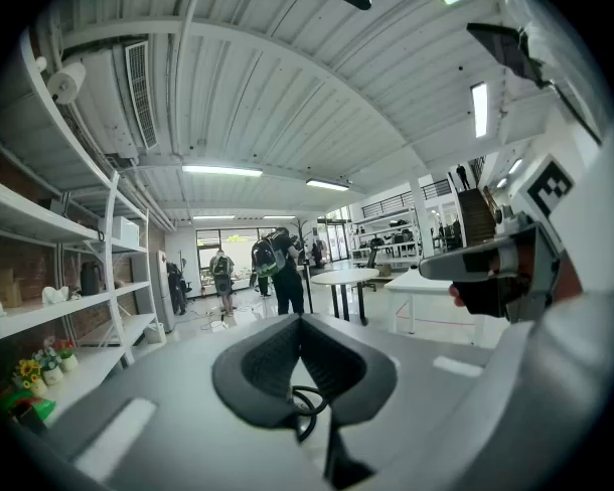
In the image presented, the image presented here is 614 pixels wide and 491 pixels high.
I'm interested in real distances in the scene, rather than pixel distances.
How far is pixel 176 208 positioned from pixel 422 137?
557.7 cm

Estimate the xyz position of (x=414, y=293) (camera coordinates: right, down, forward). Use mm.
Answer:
(829, 368, 1021)

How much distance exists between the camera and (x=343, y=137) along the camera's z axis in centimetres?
216.3

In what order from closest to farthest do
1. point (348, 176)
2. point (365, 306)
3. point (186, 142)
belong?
point (186, 142)
point (365, 306)
point (348, 176)

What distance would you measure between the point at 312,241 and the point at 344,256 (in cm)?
140.2

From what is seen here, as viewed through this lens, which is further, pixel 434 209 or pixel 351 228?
pixel 434 209

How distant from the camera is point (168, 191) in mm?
2598

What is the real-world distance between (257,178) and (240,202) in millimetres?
1353

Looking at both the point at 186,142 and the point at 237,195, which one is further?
the point at 237,195

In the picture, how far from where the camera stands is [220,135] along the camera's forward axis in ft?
5.442

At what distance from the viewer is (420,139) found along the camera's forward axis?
2.016 m

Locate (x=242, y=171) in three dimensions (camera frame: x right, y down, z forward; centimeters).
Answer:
(-97.7, -112.8, 206.1)

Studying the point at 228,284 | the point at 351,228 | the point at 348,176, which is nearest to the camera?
the point at 228,284

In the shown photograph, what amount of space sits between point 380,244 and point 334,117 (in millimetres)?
3355

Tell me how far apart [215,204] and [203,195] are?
1.559 ft

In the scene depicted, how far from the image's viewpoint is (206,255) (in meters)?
4.597

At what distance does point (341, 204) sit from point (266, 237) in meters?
4.085

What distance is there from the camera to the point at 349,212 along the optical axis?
5605mm

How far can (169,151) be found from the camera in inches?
61.52

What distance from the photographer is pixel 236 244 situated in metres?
5.046

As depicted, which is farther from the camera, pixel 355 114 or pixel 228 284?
pixel 228 284

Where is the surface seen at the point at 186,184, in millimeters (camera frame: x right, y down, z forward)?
(-2555, -1309, 2593)

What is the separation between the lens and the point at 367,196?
458.7 centimetres
